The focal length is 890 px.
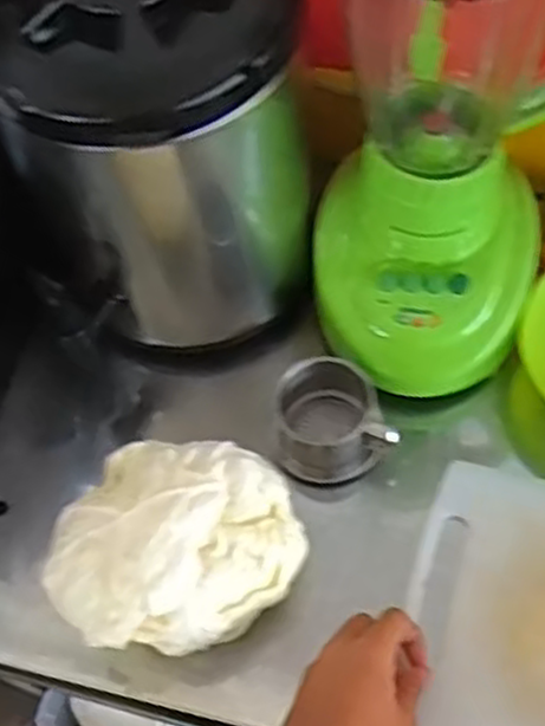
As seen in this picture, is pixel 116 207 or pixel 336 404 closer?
pixel 116 207

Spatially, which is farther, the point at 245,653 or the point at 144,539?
the point at 245,653

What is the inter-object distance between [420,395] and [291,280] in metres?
0.140

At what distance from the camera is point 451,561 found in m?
0.641

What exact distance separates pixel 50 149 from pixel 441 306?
0.974ft

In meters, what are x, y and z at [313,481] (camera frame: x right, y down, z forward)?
(0.033, 0.095, 0.705)

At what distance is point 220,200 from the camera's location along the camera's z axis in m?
0.672

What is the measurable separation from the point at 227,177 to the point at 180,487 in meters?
0.226

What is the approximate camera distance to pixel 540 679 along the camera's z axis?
0.574m

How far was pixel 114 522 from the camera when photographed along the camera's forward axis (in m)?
0.593

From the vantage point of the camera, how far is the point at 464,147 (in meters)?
0.633

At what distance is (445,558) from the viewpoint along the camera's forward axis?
0.644 metres

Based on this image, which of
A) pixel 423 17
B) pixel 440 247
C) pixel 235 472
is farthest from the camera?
pixel 440 247

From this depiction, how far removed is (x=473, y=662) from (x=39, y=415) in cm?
40.5

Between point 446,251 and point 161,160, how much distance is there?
0.221 metres

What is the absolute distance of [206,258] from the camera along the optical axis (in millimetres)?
711

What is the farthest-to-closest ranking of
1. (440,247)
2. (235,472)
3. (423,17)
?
(440,247) > (235,472) > (423,17)

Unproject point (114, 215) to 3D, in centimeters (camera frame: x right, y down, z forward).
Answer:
(-11.2, -10.3, 65.6)

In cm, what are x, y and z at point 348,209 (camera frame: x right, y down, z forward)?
(5.8, -11.5, 69.7)

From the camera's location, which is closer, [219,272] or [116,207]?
[116,207]

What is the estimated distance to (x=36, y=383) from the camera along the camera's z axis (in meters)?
0.756

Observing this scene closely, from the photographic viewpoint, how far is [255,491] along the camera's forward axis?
0.611m

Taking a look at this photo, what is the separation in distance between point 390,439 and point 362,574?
0.103 m
